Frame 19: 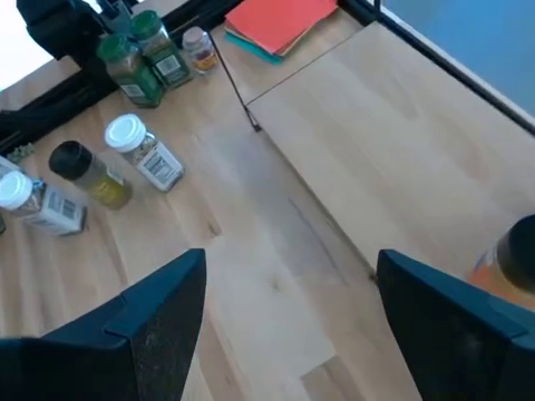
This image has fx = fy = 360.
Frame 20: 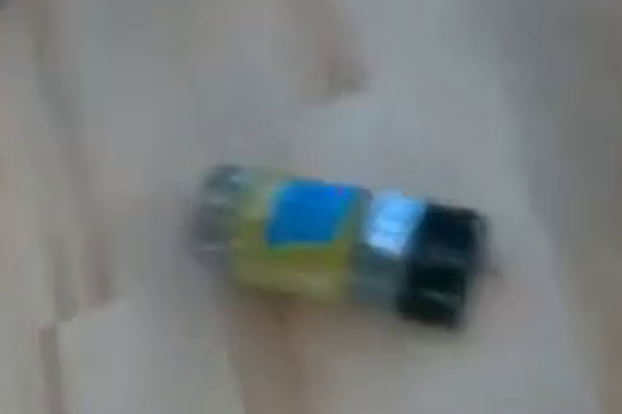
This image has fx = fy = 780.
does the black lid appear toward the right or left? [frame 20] right
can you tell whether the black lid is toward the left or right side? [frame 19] left
